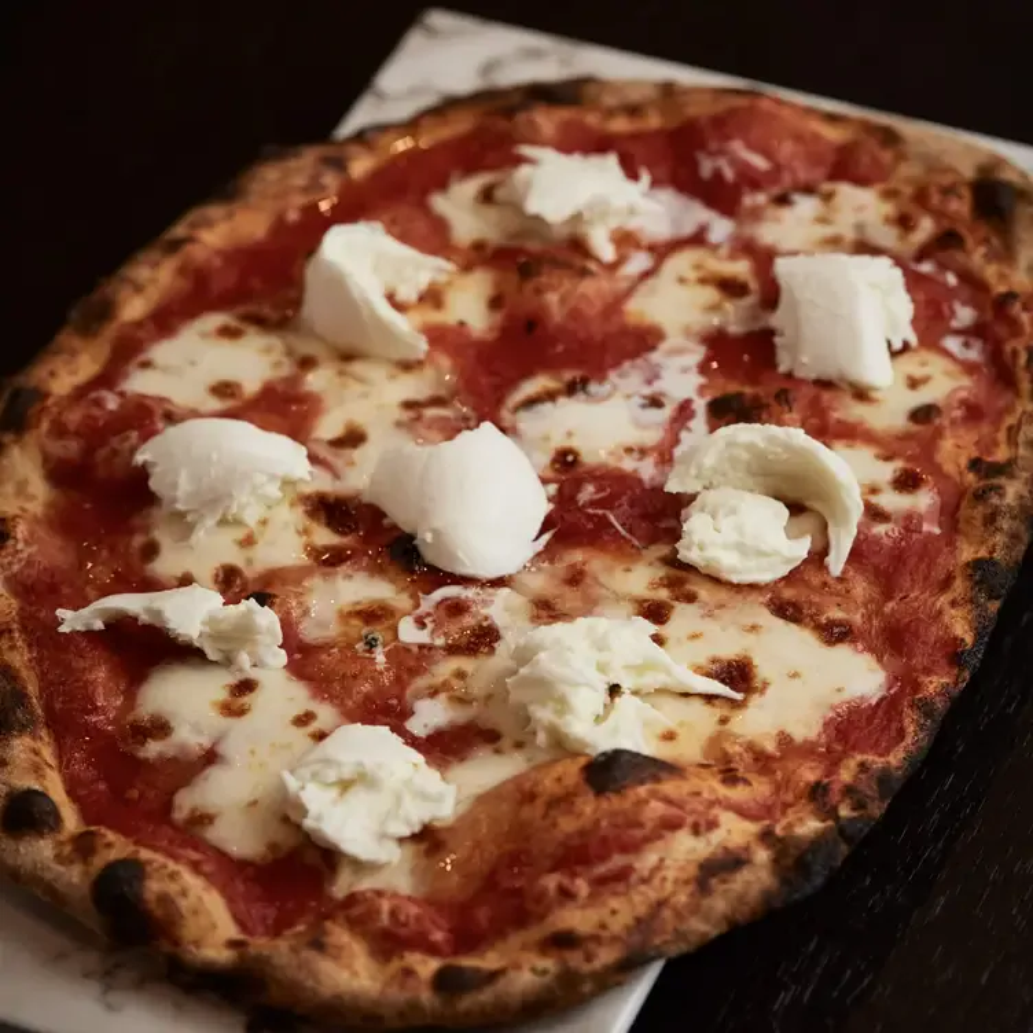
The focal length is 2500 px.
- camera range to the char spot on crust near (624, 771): 24.2 inches
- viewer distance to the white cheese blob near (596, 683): 24.9 inches
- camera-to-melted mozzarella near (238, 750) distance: 25.2 inches
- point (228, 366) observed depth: 29.8 inches
